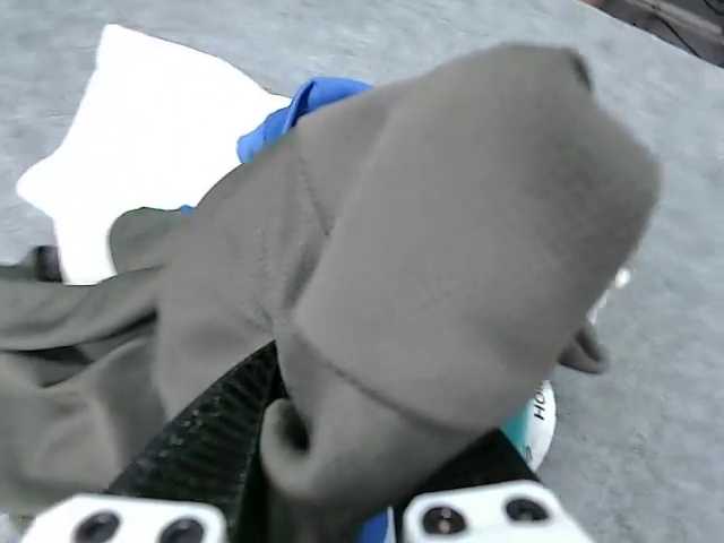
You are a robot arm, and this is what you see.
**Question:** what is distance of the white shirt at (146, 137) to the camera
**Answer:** ~30.9 centimeters.

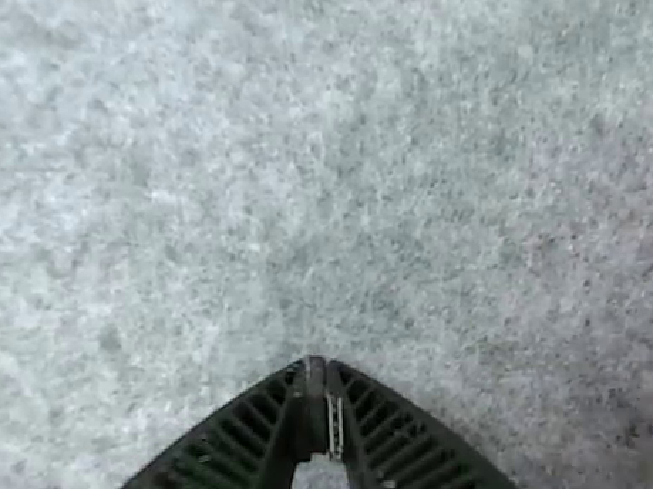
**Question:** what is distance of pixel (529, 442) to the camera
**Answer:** ~13.0 centimeters.

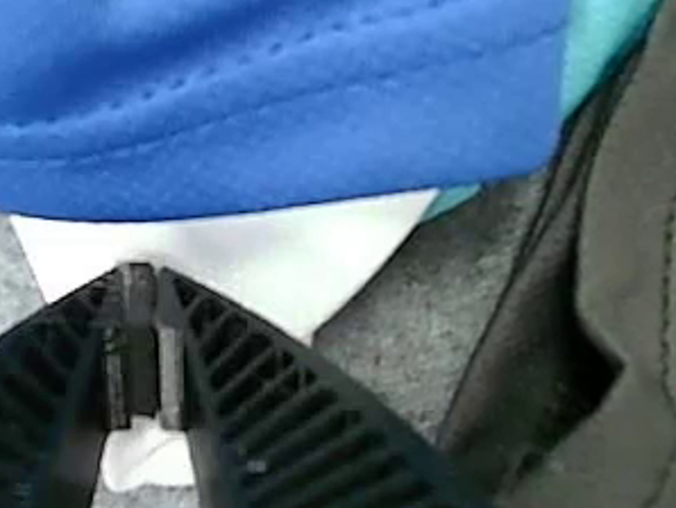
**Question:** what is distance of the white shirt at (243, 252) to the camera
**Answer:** ~11.9 centimeters.

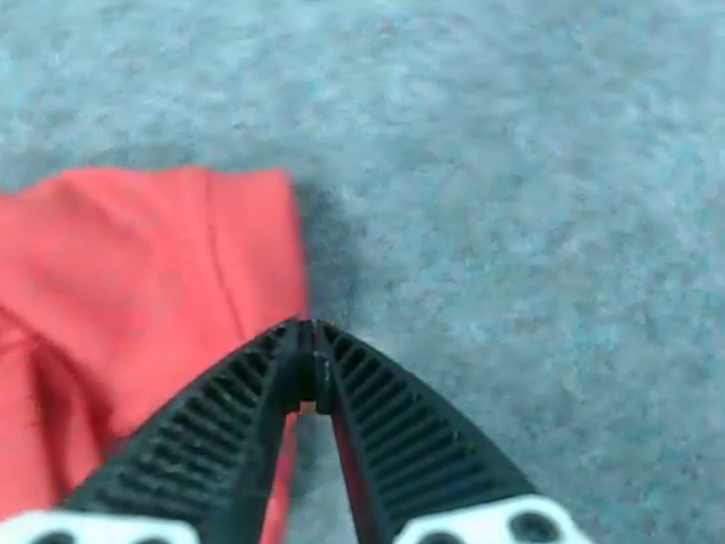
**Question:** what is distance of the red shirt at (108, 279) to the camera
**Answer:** ~14.1 centimeters.

